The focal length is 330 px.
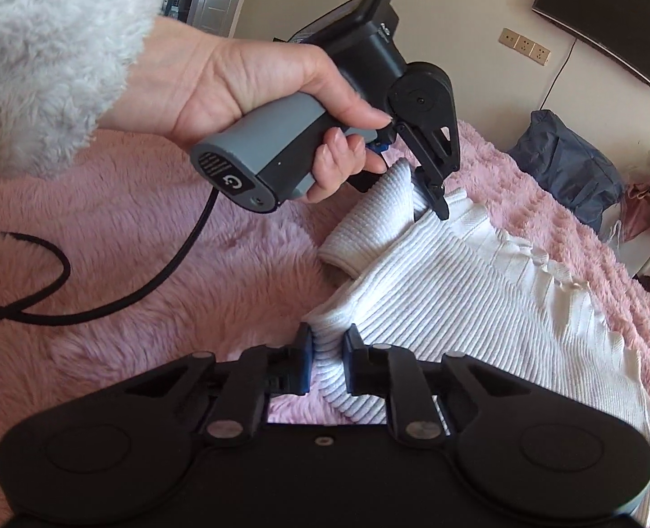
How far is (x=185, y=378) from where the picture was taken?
0.07 meters

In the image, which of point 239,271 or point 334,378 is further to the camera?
point 239,271

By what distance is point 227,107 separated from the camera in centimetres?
14.5

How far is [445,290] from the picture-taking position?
219 millimetres

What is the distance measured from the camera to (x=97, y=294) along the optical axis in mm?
150

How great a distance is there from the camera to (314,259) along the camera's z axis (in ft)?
0.74

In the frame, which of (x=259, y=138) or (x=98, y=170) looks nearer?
(x=259, y=138)

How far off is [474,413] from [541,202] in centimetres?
68.2

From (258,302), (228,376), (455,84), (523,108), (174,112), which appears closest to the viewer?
(228,376)

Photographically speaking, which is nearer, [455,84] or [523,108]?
[523,108]

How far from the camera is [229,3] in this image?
6.491 ft

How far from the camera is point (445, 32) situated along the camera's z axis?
1.37 meters

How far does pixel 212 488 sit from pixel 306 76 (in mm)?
173

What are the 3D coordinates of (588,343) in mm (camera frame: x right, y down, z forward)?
(265, 83, 254)

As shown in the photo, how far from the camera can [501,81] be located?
1289 millimetres

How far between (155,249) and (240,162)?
9.1 centimetres

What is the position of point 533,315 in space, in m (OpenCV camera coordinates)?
(0.185, 0.047, 0.255)

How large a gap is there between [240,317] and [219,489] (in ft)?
0.44

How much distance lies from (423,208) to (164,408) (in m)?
0.27

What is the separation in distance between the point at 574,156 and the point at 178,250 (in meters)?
1.43

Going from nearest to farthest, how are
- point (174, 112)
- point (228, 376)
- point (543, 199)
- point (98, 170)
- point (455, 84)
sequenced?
point (228, 376)
point (174, 112)
point (98, 170)
point (543, 199)
point (455, 84)

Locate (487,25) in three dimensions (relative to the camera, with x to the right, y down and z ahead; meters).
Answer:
(0.812, -1.176, 1.215)

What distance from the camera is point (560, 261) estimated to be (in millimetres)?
372
